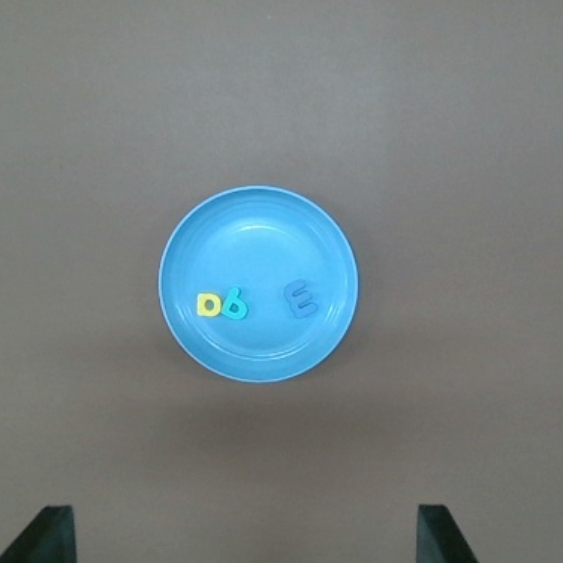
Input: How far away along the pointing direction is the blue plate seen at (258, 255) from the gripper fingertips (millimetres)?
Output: 434 mm or so.
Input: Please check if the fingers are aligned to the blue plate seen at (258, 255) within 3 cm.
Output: no
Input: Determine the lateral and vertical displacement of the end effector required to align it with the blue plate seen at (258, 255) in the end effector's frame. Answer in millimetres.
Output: The gripper should go 17 mm to the left and 68 mm up.
